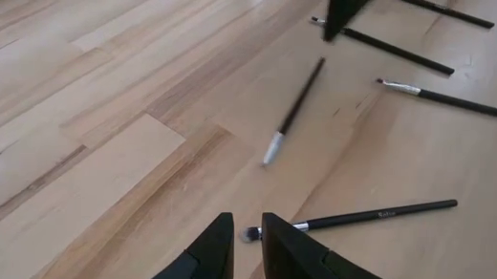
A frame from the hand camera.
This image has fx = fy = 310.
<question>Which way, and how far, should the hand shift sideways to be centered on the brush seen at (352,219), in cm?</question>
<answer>7.1 cm to the right</answer>
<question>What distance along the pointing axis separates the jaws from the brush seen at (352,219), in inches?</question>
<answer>approximately 2.9 in</answer>
